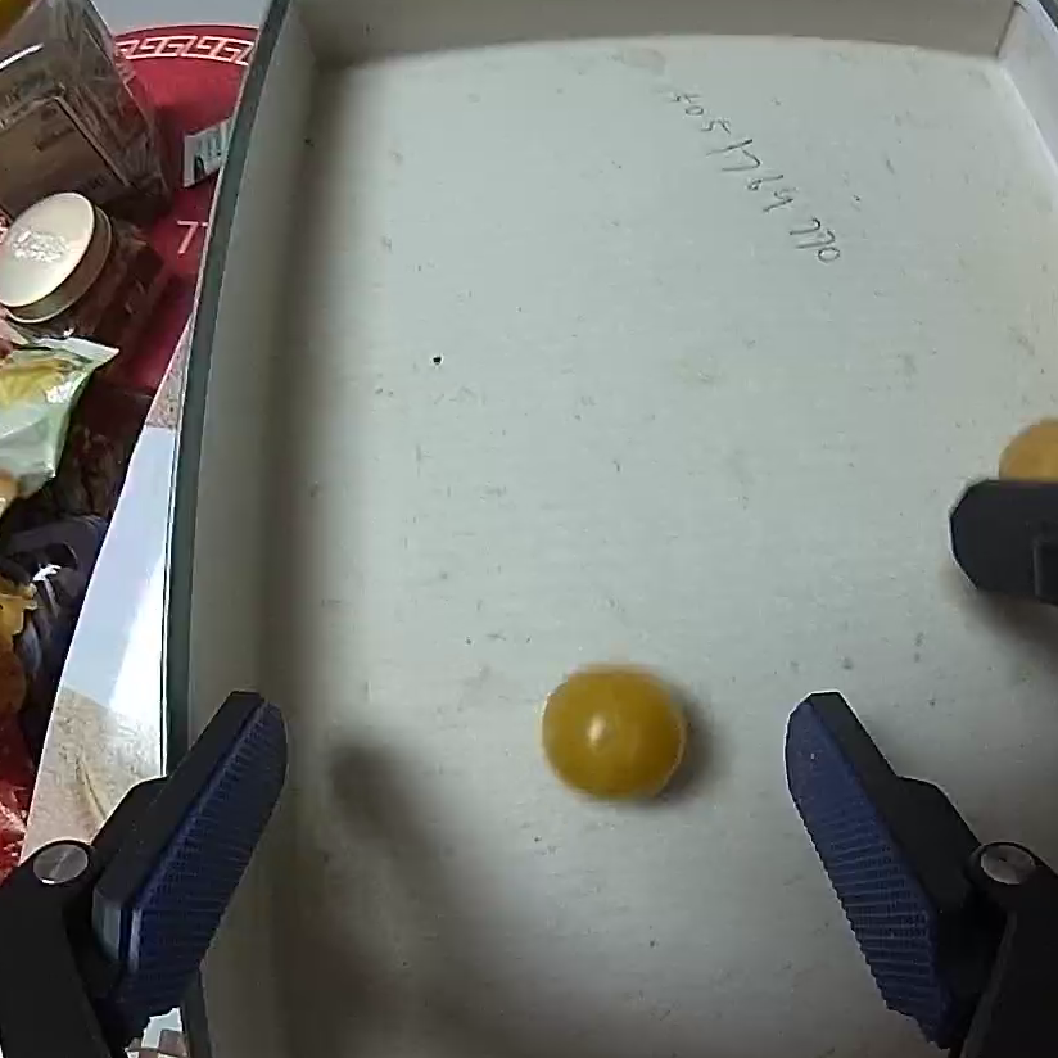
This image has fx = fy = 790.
If a tape measure were stretched from the small yellow tomato at (615, 735) to the small yellow fruit at (1057, 451), which way would it unroll in the image, left or right?
A: right B: left
Answer: A
Hit the small yellow fruit at (1057, 451) from its right side, as seen in the image: would it move toward the picture's middle?
A: yes B: no
Answer: A
In a NumPy image array indexed as img[row, col] with row 0 at the top, is the row index of the small yellow fruit at (1057, 451) smaller than that of the small yellow tomato at (615, 735)?
A: yes B: no
Answer: A
